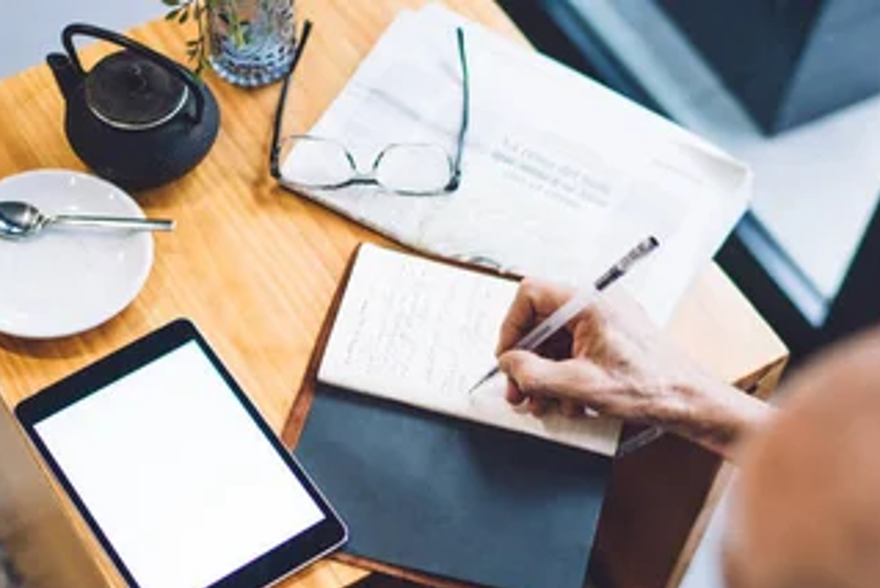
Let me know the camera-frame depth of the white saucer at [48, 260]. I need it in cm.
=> 147 cm.
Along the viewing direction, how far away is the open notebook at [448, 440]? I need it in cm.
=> 143 cm.
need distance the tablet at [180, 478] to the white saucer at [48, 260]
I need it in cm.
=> 21 cm.
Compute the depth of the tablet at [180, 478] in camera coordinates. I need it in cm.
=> 140 cm.
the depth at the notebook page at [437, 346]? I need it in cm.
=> 146 cm.
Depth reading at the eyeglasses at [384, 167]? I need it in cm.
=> 153 cm.
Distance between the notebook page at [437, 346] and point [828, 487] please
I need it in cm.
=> 55 cm.
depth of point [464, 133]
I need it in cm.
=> 155 cm.
